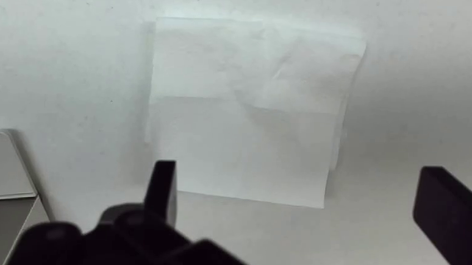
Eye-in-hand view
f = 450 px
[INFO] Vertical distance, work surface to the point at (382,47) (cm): 0
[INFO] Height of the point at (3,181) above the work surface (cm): 2
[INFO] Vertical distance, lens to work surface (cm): 45
